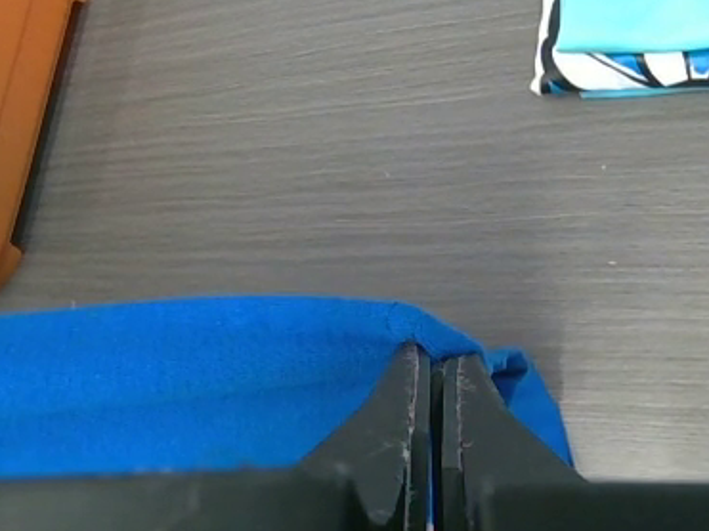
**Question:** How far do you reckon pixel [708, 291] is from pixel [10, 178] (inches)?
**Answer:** 21.9

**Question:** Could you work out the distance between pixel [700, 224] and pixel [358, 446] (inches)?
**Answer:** 15.8

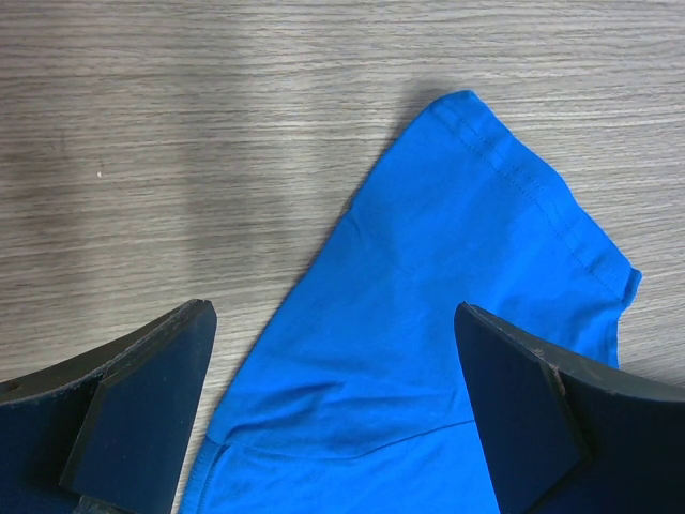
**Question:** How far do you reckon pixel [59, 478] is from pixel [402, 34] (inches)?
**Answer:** 7.8

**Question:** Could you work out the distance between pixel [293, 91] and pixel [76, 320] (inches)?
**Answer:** 5.4

